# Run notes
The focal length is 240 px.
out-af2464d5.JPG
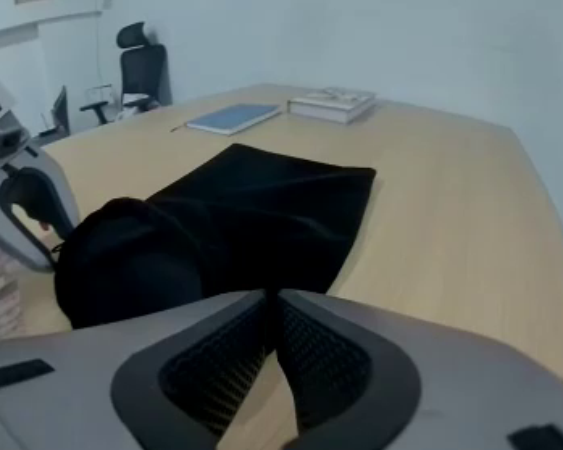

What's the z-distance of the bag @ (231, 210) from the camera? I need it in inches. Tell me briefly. The bag @ (231, 210) lies at roughly 10.5 inches from the camera.
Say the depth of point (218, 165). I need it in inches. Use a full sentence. From the viewpoint of this photo, point (218, 165) is 14.7 inches away.
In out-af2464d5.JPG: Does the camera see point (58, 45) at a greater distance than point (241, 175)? Yes.
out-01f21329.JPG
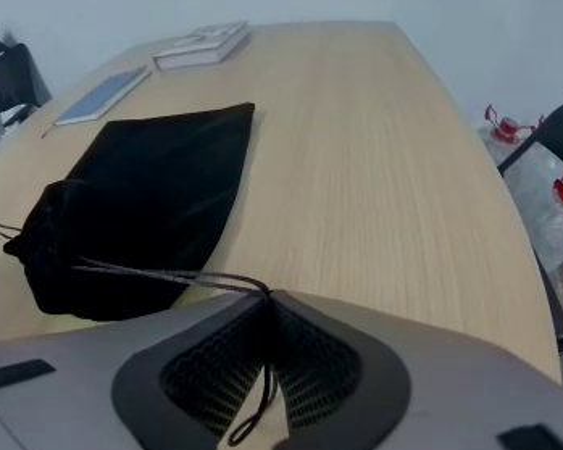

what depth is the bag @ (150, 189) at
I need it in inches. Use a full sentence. The bag @ (150, 189) has a depth from the camera of 8.9 inches.
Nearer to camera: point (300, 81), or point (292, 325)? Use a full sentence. Of point (300, 81) and point (292, 325), the one in front from the camera's view is point (292, 325).
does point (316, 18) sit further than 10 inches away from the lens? Yes.
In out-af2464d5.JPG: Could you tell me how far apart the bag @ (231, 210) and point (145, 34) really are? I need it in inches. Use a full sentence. As the crow flies, the bag @ (231, 210) to point (145, 34) is 85.7 inches.
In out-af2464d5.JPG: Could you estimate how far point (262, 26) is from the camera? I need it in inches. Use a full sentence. Relative to the camera, point (262, 26) sits at a depth of 35.1 inches.
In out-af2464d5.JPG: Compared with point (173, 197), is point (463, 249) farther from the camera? No.
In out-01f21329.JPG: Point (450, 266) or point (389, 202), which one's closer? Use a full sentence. Measured from the camera, the closer of point (389, 202) and point (450, 266) is point (450, 266).
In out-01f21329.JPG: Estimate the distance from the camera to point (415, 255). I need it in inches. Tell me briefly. Point (415, 255) is at a depth of 6.7 inches.
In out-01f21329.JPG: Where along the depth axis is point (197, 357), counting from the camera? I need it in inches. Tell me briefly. The scene depth at point (197, 357) is 2.8 inches.
